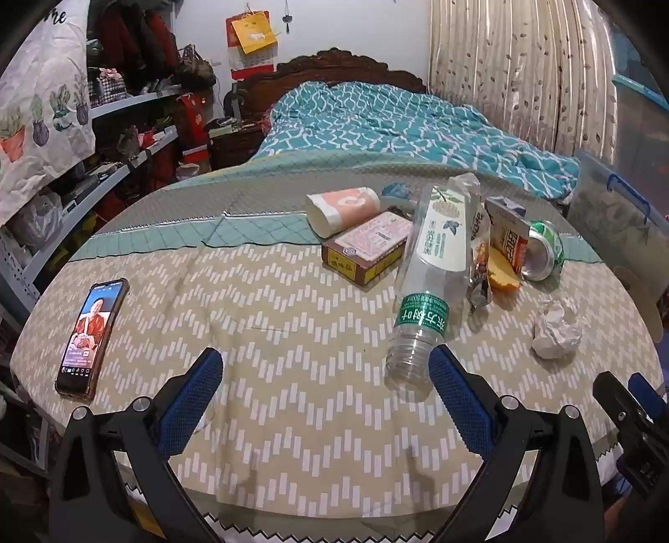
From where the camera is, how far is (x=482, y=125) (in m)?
1.036

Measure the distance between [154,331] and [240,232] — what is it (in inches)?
7.24

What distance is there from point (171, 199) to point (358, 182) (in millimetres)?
420

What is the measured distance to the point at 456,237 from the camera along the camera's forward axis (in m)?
0.204

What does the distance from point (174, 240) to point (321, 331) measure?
0.278m

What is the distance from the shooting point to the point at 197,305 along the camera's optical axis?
24.2 centimetres

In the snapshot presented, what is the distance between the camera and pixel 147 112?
1.168 m

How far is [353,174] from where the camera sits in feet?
1.723

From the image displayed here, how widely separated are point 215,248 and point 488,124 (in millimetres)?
1611

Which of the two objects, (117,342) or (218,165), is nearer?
(117,342)

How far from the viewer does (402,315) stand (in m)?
0.185

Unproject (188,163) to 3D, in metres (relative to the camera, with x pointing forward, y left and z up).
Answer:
(1.670, 1.109, 0.940)

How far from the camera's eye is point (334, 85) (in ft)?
5.624

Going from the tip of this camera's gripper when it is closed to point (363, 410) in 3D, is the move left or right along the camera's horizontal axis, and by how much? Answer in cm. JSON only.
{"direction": "right", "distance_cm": 2.6}

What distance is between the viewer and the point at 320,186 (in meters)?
0.470

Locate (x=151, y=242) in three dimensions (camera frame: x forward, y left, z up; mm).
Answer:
(340, 286, 62)

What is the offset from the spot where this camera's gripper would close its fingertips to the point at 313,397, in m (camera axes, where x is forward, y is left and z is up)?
(0.047, 0.011, -0.052)

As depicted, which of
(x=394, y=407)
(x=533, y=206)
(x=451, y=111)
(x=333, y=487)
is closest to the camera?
(x=333, y=487)

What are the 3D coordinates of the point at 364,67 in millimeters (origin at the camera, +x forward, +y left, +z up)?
(1668, -320, 1890)

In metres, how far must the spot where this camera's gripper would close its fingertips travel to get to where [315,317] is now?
0.102

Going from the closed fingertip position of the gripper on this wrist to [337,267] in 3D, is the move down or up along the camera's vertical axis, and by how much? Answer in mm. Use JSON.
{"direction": "up", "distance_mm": 49}

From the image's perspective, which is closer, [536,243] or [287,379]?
[287,379]

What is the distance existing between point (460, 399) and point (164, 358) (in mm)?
236

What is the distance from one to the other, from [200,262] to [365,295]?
20.6 centimetres

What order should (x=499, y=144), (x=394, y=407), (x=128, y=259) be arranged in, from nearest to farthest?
(x=394, y=407), (x=128, y=259), (x=499, y=144)

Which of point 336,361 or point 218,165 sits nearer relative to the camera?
point 336,361

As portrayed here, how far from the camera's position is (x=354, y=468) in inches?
5.44
